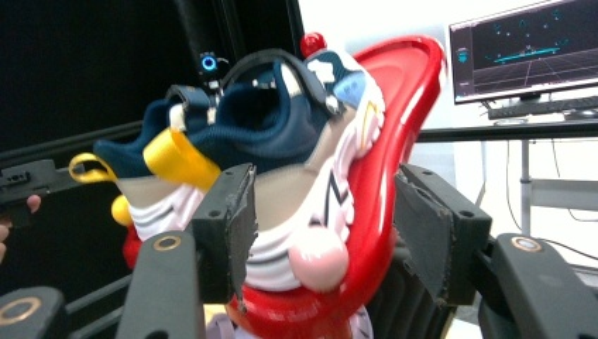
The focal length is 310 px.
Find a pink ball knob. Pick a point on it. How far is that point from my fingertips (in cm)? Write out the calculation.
Where the fingertips would meet: at (322, 186), depth ~ 11.2 cm
Pink ball knob: at (319, 259), depth ~ 14.7 cm
Ahead = object depth - fingertip depth = 14.7 - 11.2 = 3.5 cm
Right of the fingertips ~ 0.1 cm
Down from the fingertips ~ 3.7 cm
Straight-line distance = sqrt(ahead**2 + right**2 + down**2) = sqrt(3.5**2 + 0.1**2 + 3.7**2) = 5.1 cm
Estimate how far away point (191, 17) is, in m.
1.323
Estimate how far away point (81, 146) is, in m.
1.016
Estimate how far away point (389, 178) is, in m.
0.198
